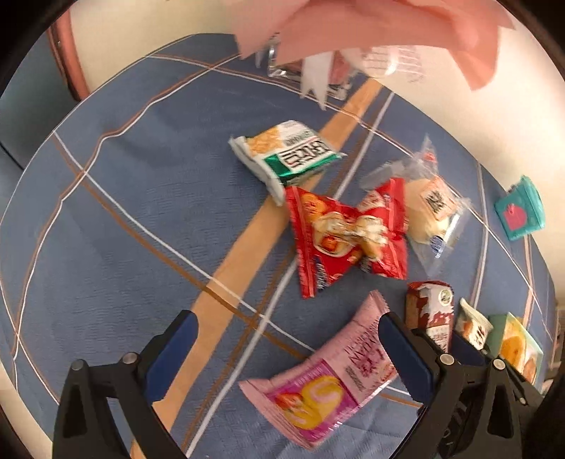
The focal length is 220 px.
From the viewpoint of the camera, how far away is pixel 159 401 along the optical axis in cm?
10.4

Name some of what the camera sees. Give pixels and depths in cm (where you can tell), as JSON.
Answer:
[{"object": "red packet", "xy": [342, 232], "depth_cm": 11.9}, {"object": "pink roll-cake packet", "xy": [335, 374], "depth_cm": 10.2}, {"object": "blue plaid tablecloth", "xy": [141, 197], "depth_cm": 14.5}, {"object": "clear-wrapped bun", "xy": [424, 210]}]

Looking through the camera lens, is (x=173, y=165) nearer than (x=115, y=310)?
No

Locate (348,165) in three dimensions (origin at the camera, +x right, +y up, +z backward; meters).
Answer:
(0.058, 0.076, -0.184)

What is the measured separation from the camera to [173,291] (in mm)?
130

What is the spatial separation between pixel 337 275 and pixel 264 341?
6.4cm

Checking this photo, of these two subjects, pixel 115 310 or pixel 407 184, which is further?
pixel 407 184

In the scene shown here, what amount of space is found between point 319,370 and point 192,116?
24.4cm

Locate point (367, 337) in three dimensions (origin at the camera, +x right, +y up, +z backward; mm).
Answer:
(47, -51, -111)

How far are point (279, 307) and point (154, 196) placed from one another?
13.0 centimetres

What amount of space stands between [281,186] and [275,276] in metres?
0.061

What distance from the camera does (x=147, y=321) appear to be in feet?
0.396

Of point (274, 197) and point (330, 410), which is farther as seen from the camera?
point (274, 197)

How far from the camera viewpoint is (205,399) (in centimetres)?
11.2

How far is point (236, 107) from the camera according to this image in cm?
19.0

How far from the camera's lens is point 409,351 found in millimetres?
71

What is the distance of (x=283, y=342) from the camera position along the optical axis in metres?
0.133

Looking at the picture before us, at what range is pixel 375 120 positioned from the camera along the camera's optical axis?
0.217 metres
